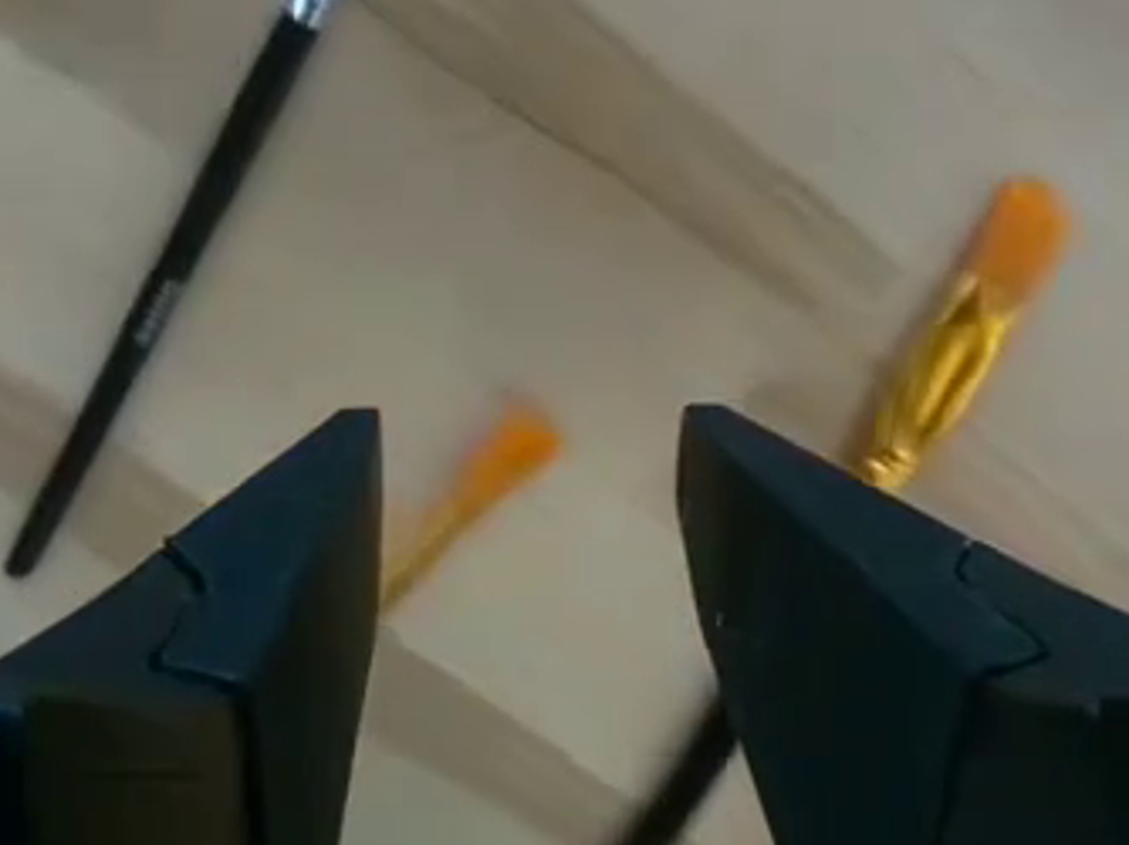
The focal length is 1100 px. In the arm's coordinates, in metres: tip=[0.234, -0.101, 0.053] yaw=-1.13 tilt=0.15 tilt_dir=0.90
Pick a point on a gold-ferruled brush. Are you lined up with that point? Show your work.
Gold-ferruled brush: pixel (948, 356)
Where the gripper would land: (543, 296)
Gap right in the image ≈ 0.064 m
Gap up in the image ≈ -0.008 m
Image right, in the arm's axes = (cos(yaw), sin(yaw)) = (cos(-1.13), sin(-1.13)) = (0.427, -0.904)
Image up, in the arm's axes = (-sin(yaw), cos(yaw)) = (0.904, 0.427)
Move = gap right × image right + gap up × image up = 0.064 × (0.427, -0.904) + (-0.008) × (0.904, 0.427) = (0.020, -0.061) m
New position = tip + move = (0.234, -0.101) + (0.020, -0.061) = (0.254, -0.162) m
Length of the move = √(0.020² + (-0.061)²) = 0.064 m
Lined up (within 0.02 m)? 0.064 ≥ 0.02, so no
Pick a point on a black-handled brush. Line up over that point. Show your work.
Black-handled brush: pixel (248, 133)
Where the gripper would land: (543, 296)
Gap right in the image ≈ -0.045 m
Gap up in the image ≈ 0.026 m
Image right, in the arm's axes = (cos(yaw), sin(yaw)) = (cos(-1.13), sin(-1.13)) = (0.427, -0.904)
Image up, in the arm's axes = (-sin(yaw), cos(yaw)) = (0.904, 0.427)
Move = gap right × image right + gap up × image up = -0.045 × (0.427, -0.904) + 0.026 × (0.904, 0.427) = (0.004, 0.052) m
New position = tip + move = (0.234, -0.101) + (0.004, 0.052) = (0.238, -0.049) m
Length of the move = √(0.004² + 0.052²) = 0.052 m
Already lined up (within 0.02 m)? 0.052 ≥ 0.02, so no
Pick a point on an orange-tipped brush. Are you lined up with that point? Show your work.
Orange-tipped brush: pixel (481, 485)
Where the gripper would land: (543, 296)
Gap right in the image ≈ -0.009 m
Gap up in the image ≈ -0.032 m
Image right, in the arm's axes = (cos(yaw), sin(yaw)) = (cos(-1.13), sin(-1.13)) = (0.427, -0.904)
Image up, in the arm's axes = (-sin(yaw), cos(yaw)) = (0.904, 0.427)
Move = gap right × image right + gap up × image up = -0.009 × (0.427, -0.904) + (-0.032) × (0.904, 0.427) = (-0.033, -0.006) m
New position = tip + move = (0.234, -0.101) + (-0.033, -0.006) = (0.201, -0.107) m
Length of the move = √((-0.033)² + (-0.006)²) = 0.034 m
Lined up (within 0.02 m)? 0.034 ≥ 0.02, so no
